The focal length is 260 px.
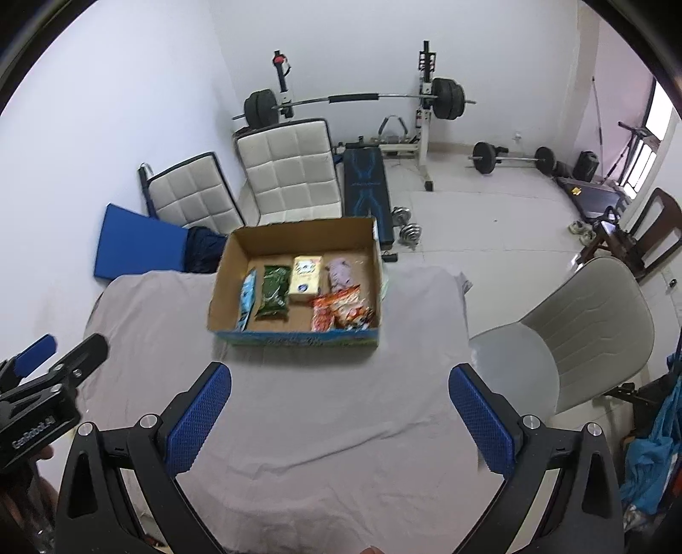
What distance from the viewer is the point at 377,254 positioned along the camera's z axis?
48.4 cm

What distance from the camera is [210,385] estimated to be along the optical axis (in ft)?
0.293

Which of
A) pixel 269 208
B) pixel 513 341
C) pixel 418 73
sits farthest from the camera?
pixel 418 73

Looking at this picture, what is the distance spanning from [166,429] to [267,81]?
2147 millimetres

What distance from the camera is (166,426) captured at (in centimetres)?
6.2

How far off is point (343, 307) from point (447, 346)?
0.221m

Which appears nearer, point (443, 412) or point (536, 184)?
point (443, 412)

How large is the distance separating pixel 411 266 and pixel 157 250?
0.945 meters

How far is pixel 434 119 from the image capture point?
1.701m

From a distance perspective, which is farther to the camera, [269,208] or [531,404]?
[269,208]

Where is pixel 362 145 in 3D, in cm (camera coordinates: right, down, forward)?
(16.8, -108.8, 178.1)

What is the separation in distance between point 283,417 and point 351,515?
230mm

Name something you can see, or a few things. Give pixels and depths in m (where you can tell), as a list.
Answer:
- grey shell chair (576, 333)
- dark green packet (273, 291): 0.541 m
- cream carton (305, 275): 0.547 m
- cloth-covered table (341, 405): 0.451 m
- open cardboard box (222, 281): 0.513 m
- light blue packet (247, 303): 0.547 m

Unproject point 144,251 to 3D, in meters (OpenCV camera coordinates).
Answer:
(-0.760, -0.147, 0.813)

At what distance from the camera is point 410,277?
0.572m

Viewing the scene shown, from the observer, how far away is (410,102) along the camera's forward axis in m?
1.553

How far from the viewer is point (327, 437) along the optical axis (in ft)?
1.381

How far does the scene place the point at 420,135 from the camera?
1670mm
